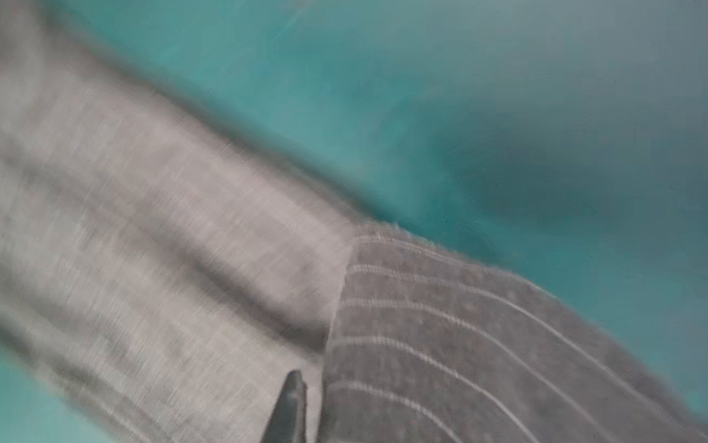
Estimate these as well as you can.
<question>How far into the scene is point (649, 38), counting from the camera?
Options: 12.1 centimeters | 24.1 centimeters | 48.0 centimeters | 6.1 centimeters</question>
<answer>24.1 centimeters</answer>
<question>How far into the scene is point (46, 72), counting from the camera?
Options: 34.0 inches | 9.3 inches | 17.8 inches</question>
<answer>9.3 inches</answer>
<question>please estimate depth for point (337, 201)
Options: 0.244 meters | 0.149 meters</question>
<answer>0.244 meters</answer>
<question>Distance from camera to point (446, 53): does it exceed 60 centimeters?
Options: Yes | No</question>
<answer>No</answer>
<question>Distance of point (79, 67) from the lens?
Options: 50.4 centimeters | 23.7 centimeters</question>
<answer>23.7 centimeters</answer>
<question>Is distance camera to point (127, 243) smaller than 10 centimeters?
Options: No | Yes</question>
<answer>No</answer>
